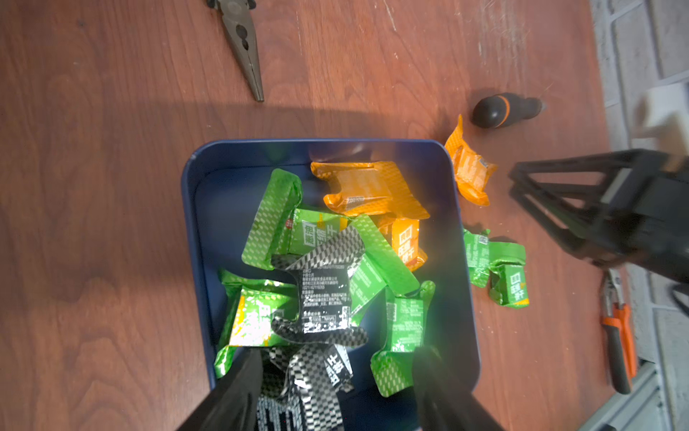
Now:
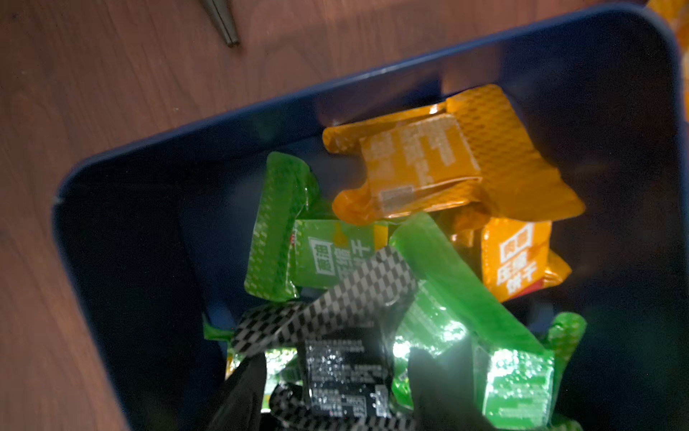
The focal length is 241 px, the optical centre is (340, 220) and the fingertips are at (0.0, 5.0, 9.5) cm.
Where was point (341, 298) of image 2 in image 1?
[325, 251]
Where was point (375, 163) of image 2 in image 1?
[344, 183]
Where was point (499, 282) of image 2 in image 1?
[399, 255]
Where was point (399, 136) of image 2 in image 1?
[354, 174]
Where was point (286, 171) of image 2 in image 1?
[286, 181]
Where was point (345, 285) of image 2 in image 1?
[327, 244]
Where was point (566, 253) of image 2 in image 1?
[425, 249]
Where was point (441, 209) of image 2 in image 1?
[372, 214]
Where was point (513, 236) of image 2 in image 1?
[404, 231]
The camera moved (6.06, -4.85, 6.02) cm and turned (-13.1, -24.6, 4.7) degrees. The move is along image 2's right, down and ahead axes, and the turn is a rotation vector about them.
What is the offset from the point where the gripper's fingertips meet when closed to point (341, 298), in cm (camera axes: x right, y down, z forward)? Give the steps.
Match in image 1: (325, 251)
Lens distortion: small
Without the rotation = (325, 251) rotated by (13.1, 24.6, -4.7) degrees = (433, 192)
Shift in y = 192 - 298 = -106 px
Pixels from centre = 192 - 220 = -28 px
Depth = (focal length · move down - pixels from centre · move ahead) / shift = (241 · (-4.85) - (-28) · 6.02) / (-106) = (-1168.85 - (-168.56)) / (-106) = -1000.29 / (-106) = 9.4 cm
Right of the camera ≈ 0.0 cm
Down from the camera ≈ 2.9 cm
From the fingertips = (right, down, depth) - fingertips = (0.0, 2.9, 9.4) - (0.0, 5.0, 9.5) = (0.0, -2.1, -0.1) cm
Between the fingers? no
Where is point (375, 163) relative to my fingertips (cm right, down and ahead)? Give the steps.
Match in image 1: (344, 183)
Lens distortion: small
Without the rotation = (344, 183) rotated by (13.1, 24.6, -4.7) degrees = (454, 110)
Shift in x = 454 - 375 = 79 px
Pixels from centre = 454 - 340 = 114 px
Depth = (focal length · move right - pixels from centre · move ahead) / shift = (241 · 6.06 - 114 · 6.02) / 79 = (1460.46 - 686.28) / 79 = 774.18 / 79 = 9.8 cm
Right of the camera = (x - centre x) · depth / focal length = (375 - 340) · 9.8 / 241 = 1.4 cm
Down from the camera = (y - centre y) · depth / focal length = (163 - 220) · 9.8 / 241 = -2.3 cm
From the fingertips = (right, down, depth) - fingertips = (1.4, -2.3, 9.8) - (0.0, 5.0, 9.5) = (1.4, -7.3, 0.3) cm
Between the fingers? no
